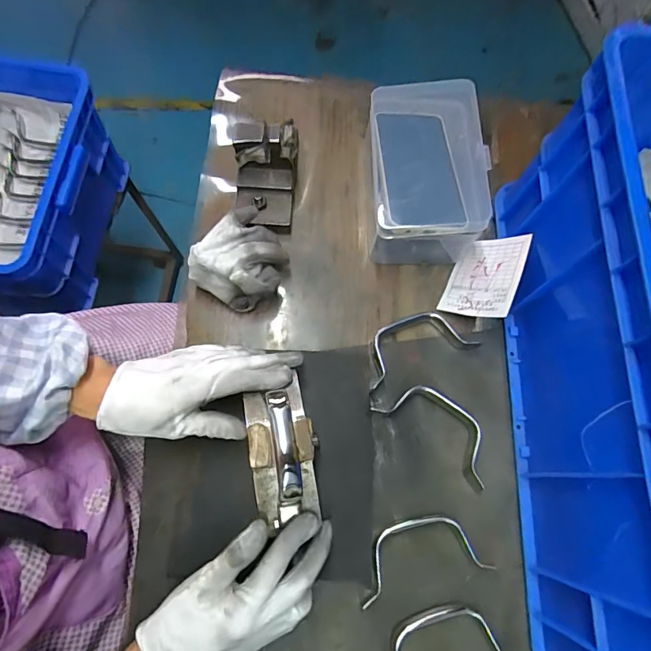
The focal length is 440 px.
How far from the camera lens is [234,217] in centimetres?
43.9

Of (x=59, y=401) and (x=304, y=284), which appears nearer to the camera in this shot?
(x=59, y=401)

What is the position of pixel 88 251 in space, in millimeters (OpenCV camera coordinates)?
(-397, -124, 747)

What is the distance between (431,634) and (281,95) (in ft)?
2.01

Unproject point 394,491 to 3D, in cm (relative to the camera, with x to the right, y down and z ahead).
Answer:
(6.7, 16.0, 42.9)

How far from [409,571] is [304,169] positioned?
1.474ft

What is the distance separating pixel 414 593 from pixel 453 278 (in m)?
0.32

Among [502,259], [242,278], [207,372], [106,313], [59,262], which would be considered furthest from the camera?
[59,262]

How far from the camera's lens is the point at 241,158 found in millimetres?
472

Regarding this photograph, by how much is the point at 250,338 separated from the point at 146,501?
0.18 meters

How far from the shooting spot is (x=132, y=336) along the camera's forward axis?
543mm

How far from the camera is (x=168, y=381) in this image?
368 millimetres

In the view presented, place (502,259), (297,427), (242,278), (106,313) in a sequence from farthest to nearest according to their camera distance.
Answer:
(106,313), (502,259), (242,278), (297,427)

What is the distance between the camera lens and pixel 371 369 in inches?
18.08

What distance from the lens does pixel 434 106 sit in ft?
1.62

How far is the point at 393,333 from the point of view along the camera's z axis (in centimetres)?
47.5

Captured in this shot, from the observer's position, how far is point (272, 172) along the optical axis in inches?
19.58

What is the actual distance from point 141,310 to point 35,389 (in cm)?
26.6

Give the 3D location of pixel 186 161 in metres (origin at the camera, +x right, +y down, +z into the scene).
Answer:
(-0.525, -0.621, 1.683)

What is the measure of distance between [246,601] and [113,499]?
175mm

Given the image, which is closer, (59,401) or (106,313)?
(59,401)

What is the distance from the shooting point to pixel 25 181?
71.1 cm

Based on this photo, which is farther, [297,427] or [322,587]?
[322,587]
